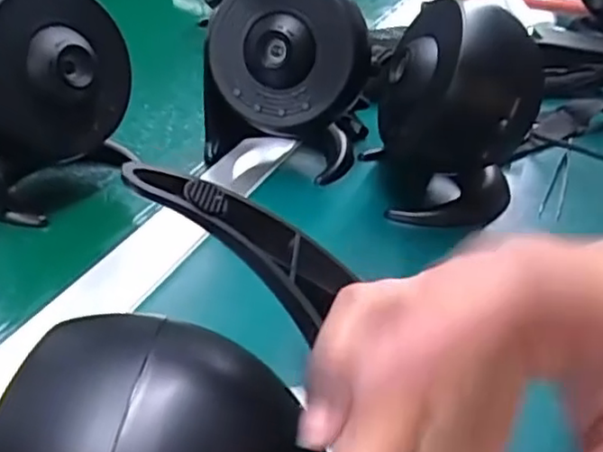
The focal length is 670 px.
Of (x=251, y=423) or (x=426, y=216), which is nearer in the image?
(x=251, y=423)

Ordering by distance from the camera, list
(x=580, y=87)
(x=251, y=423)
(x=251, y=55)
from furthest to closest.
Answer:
(x=580, y=87), (x=251, y=55), (x=251, y=423)

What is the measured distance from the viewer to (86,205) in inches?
17.62

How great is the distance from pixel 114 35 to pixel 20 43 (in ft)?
0.202

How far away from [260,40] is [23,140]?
166 millimetres

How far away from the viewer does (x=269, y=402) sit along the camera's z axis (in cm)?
17.7

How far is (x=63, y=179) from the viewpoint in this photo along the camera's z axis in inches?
18.93

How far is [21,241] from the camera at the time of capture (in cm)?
41.2

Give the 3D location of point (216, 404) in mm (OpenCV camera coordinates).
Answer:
(-21, 45, 168)

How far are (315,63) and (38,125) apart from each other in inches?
7.12

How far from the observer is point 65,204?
0.445 metres

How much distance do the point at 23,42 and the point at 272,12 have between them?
0.158m

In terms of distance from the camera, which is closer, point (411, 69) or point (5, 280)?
point (5, 280)

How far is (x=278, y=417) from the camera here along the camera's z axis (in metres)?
0.175

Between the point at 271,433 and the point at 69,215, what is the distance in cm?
30.8

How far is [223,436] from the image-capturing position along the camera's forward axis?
0.544ft

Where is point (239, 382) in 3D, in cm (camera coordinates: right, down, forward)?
(-1.6, 4.1, 17.6)

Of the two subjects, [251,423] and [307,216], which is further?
[307,216]

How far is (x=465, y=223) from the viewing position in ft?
1.476

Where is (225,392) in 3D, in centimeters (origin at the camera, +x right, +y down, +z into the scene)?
(-1.9, 4.3, 17.1)

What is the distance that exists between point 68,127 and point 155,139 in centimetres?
10.7

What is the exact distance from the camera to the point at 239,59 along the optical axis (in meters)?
0.465

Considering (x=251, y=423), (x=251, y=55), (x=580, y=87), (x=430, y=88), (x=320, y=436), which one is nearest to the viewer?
(x=320, y=436)
